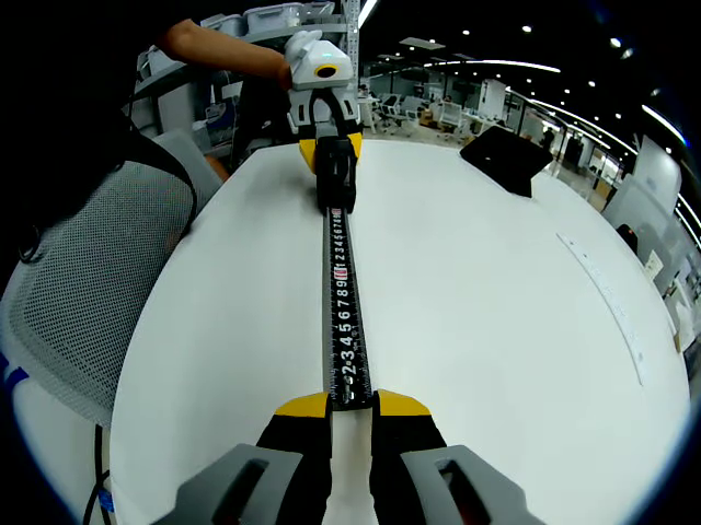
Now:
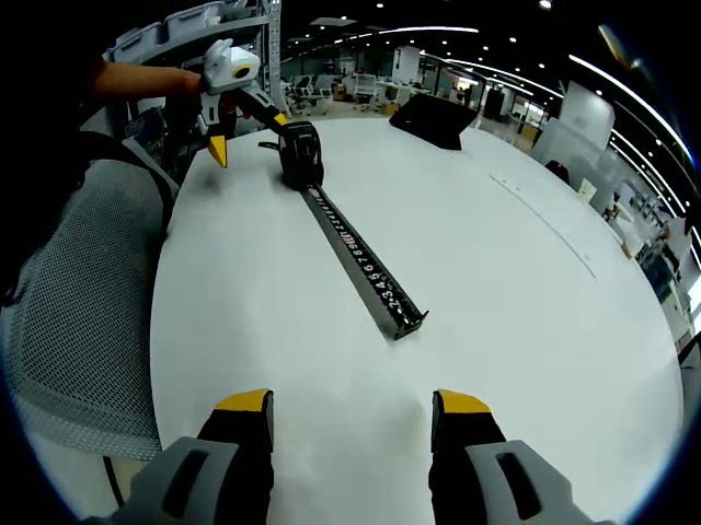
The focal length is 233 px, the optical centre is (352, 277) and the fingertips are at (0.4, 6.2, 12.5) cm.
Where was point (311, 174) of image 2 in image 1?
[338, 196]
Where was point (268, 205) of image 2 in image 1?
[291, 219]
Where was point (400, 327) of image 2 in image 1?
[337, 401]
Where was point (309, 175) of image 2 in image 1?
[334, 197]
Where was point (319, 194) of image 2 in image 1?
[340, 219]
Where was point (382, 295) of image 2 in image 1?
[340, 355]
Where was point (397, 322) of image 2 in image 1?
[336, 394]
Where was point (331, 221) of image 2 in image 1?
[333, 248]
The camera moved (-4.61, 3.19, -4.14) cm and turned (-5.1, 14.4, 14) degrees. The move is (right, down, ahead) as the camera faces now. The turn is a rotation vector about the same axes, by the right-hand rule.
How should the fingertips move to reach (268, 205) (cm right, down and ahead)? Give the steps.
Match in image 1: (291, 219)
Lens distortion: small
Corrected for the turn = (291, 219) rotated by (5.1, -14.4, -14) degrees = (203, 215)
Parallax in x = 203 - 268 = -65 px
Pixels from centre = 203 - 352 = -149 px
Depth = (focal length × move right - pixels from centre × move ahead) / parallax = (233 × (-4.61) - (-149) × (-4.14)) / (-65) = (-1074.13 - 616.86) / (-65) = -1690.99 / (-65) = 26.0 cm
Right of the camera ≈ -10.2 cm
Down from the camera ≈ -8.9 cm
From the fingertips = (right, down, depth) - fingertips = (-10.2, -8.9, 26.0) - (0.4, 6.2, 12.5) = (-10.6, -15.1, 13.5) cm
Between the fingers? no
